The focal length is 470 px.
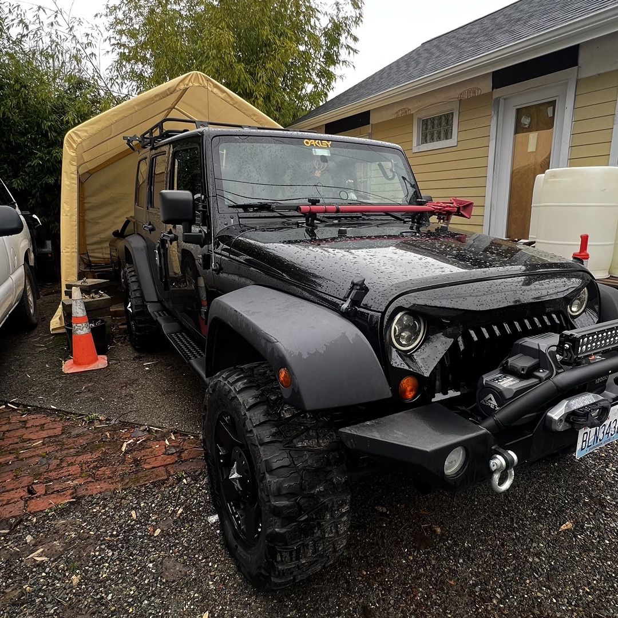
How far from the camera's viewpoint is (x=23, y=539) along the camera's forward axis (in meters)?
2.21

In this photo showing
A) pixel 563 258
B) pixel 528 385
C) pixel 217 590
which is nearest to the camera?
pixel 528 385

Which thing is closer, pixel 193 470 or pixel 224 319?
pixel 224 319

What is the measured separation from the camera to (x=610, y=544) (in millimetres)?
2166

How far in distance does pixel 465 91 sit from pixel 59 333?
21.1ft

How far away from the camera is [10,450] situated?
299 cm

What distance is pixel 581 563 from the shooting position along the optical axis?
2.05 meters

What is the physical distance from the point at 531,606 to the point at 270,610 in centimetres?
102

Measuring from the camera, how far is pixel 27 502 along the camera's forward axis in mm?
2463

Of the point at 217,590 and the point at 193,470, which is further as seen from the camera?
the point at 193,470

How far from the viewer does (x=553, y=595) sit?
189 centimetres

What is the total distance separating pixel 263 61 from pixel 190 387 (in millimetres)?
11244

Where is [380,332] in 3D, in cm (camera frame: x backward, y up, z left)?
(-161, -8, -25)

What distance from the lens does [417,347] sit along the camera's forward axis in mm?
1682

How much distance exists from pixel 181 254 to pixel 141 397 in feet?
4.09

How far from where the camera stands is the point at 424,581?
197 centimetres

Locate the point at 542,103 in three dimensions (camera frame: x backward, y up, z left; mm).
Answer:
(-6270, 2753, -3120)

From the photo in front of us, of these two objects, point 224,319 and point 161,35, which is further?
point 161,35

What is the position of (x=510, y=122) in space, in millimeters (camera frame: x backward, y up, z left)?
(-6727, 2682, -2896)

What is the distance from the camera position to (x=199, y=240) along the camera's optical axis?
2822 mm

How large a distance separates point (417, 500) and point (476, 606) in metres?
0.65

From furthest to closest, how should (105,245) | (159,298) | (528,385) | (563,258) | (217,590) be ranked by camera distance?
(105,245) → (159,298) → (563,258) → (217,590) → (528,385)

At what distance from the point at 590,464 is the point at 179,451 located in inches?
98.4
